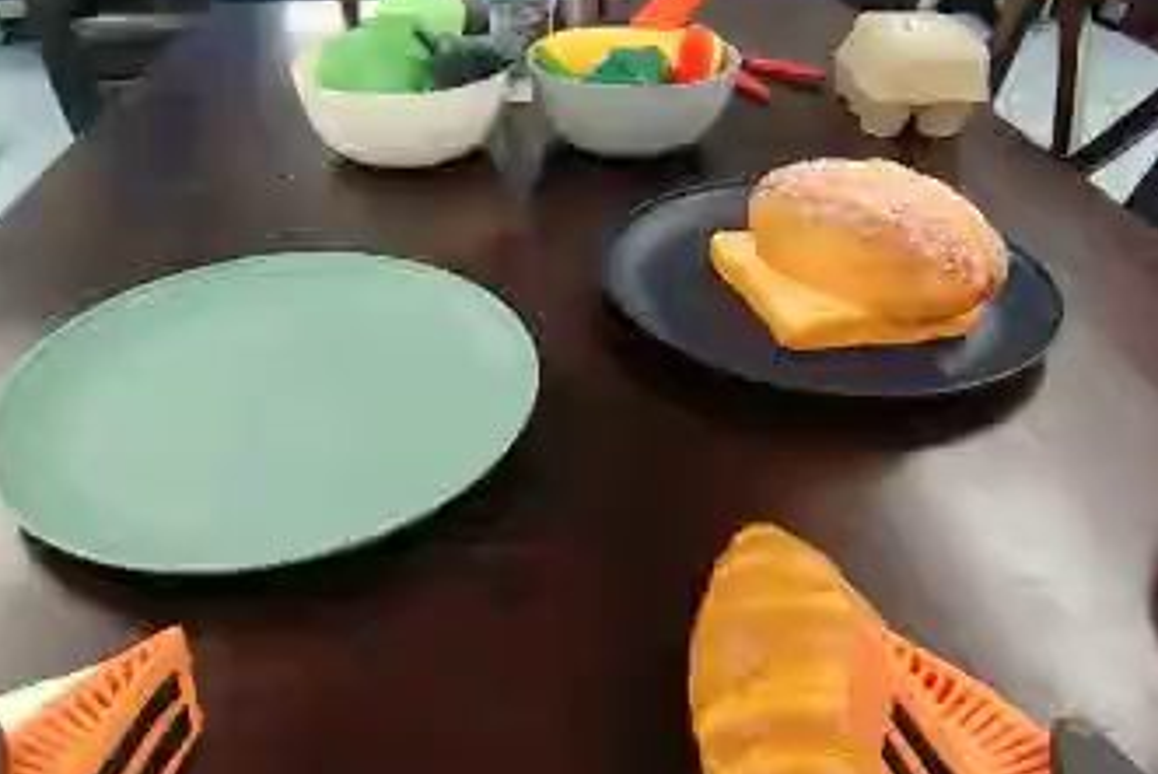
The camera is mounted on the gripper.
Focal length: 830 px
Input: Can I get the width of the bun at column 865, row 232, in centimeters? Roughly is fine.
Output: ~7 cm
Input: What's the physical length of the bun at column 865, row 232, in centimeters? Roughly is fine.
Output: ~13 cm
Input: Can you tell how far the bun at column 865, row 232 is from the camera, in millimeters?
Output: ~403 mm
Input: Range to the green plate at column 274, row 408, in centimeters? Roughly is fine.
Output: ~39 cm
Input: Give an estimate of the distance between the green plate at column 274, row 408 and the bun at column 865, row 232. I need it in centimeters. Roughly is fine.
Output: ~30 cm
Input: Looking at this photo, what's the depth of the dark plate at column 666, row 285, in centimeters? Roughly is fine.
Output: ~48 cm
